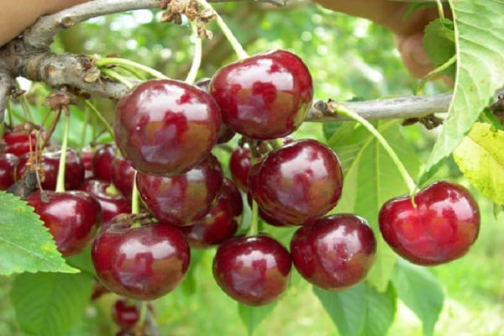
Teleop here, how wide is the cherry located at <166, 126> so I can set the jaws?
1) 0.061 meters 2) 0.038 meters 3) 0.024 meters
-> 3
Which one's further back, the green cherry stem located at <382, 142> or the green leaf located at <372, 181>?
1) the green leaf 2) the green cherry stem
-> 1
